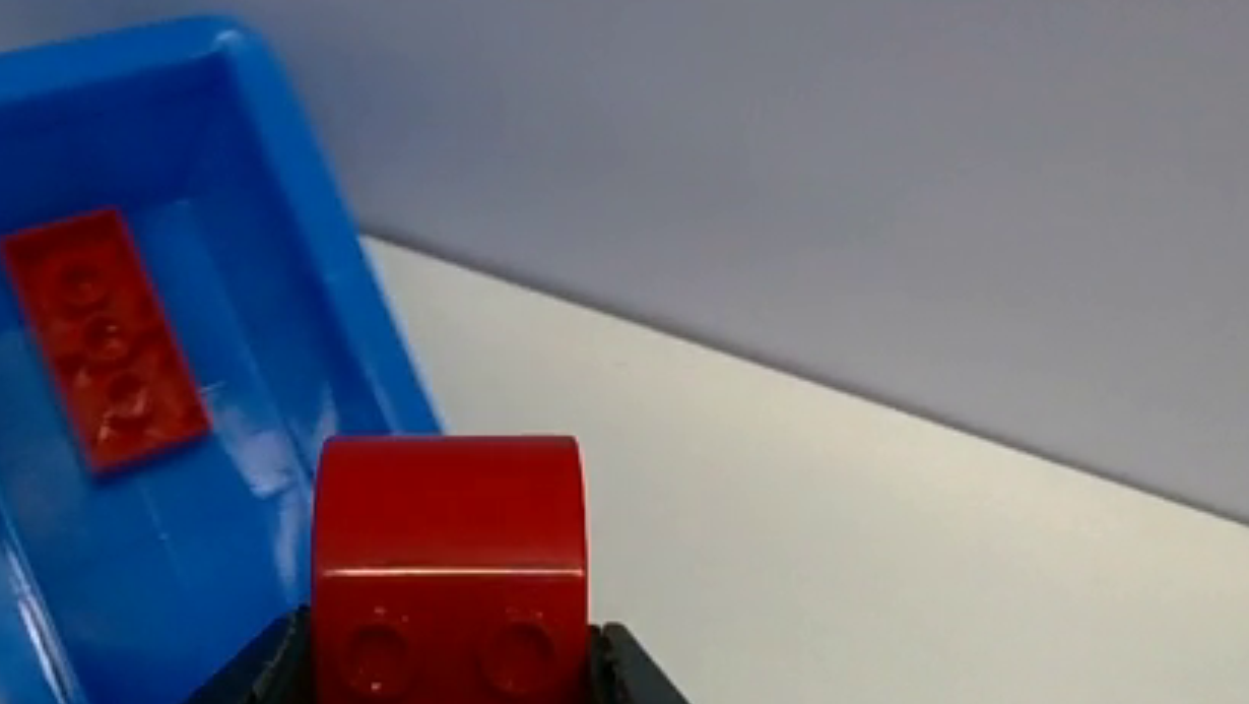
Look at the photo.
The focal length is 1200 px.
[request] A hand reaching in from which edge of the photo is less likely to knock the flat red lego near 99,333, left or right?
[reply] right
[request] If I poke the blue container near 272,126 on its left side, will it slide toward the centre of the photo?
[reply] yes
